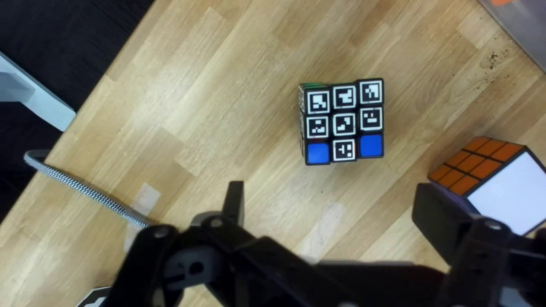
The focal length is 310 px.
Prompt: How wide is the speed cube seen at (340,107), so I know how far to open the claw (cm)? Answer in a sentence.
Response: The physical width of the speed cube seen at (340,107) comes out to 5.7 centimetres.

